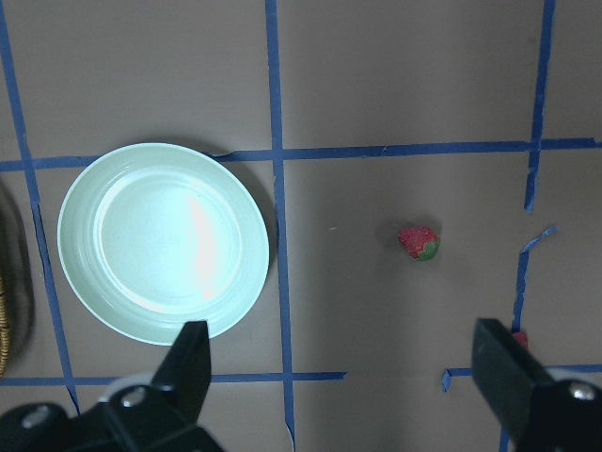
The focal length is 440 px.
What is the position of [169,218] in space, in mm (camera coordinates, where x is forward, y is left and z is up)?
(421, 133, 5)

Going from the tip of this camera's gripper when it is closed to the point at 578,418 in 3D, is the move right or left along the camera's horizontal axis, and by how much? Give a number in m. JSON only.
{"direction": "right", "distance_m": 0.045}

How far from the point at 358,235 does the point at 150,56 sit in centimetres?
24.9

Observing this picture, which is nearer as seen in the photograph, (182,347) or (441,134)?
(182,347)

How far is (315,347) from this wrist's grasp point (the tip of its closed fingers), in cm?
31.3

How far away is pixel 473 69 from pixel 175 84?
10.41 inches

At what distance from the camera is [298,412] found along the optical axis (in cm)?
47.9

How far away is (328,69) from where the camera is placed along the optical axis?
1.274 feet

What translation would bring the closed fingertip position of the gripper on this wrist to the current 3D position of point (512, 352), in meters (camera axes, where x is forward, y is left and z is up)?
(-0.039, -0.044, 0.004)

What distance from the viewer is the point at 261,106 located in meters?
0.40

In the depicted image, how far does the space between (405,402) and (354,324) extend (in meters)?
0.11

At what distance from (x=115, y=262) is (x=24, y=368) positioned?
16.9 centimetres

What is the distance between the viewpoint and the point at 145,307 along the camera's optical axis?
441mm

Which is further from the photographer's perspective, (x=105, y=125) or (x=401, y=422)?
(x=401, y=422)

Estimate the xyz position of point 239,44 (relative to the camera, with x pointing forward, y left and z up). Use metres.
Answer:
(0.384, 0.060, 0.157)

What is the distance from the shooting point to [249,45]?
0.38 meters

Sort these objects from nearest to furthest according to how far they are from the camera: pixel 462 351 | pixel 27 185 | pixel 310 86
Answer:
pixel 310 86 < pixel 27 185 < pixel 462 351

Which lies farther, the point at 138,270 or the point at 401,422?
the point at 401,422

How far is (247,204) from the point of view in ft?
1.33

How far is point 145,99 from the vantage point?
397 mm

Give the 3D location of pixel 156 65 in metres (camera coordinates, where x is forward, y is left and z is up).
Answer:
(0.389, 0.135, 0.141)

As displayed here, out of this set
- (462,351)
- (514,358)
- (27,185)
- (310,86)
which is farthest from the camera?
(462,351)

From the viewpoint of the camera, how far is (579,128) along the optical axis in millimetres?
398

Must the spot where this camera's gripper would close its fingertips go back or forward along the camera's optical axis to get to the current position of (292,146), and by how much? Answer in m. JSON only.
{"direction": "forward", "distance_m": 0.247}

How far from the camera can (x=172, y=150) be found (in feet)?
1.27

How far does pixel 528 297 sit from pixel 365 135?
231mm

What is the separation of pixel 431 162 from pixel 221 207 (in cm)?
20.0
